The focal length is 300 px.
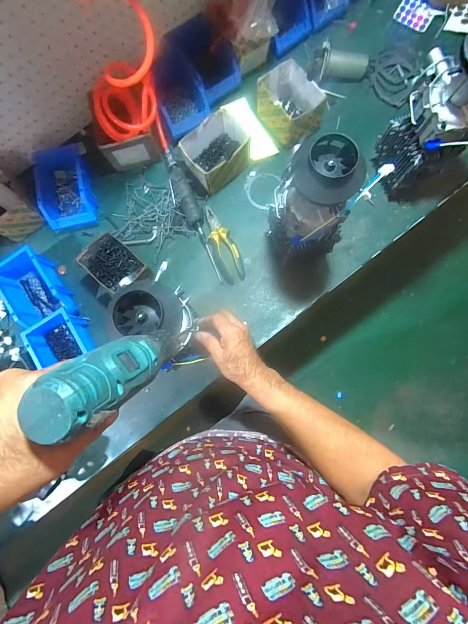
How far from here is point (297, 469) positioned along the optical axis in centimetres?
41.2

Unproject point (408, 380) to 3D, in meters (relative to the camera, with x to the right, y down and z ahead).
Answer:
(0.812, 0.317, 1.389)

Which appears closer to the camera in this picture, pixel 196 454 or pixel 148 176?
pixel 196 454

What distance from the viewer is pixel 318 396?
55.04 inches

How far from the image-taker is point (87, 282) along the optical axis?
0.773 m

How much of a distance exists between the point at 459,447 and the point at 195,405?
1211 millimetres

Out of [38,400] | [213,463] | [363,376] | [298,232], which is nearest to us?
[38,400]

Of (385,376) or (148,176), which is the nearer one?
(148,176)

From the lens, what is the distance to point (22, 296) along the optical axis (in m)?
0.739

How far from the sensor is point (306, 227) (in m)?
0.532

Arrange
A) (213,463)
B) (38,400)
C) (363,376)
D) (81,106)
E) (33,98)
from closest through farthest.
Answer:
(38,400), (213,463), (33,98), (81,106), (363,376)

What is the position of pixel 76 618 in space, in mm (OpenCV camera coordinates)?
(-101, 196, 191)

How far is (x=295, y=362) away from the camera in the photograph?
141.6 cm

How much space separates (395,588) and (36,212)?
91.1 centimetres

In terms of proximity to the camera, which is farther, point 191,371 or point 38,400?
point 191,371

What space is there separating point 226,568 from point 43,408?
152 mm

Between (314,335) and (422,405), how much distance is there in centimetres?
58.7

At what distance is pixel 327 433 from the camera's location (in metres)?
0.397

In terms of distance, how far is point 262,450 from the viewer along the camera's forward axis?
421 mm

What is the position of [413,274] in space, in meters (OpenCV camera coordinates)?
(0.823, -0.171, 1.372)

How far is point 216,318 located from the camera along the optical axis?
0.486m

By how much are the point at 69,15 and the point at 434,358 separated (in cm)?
170.2

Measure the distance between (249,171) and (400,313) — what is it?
3.401ft
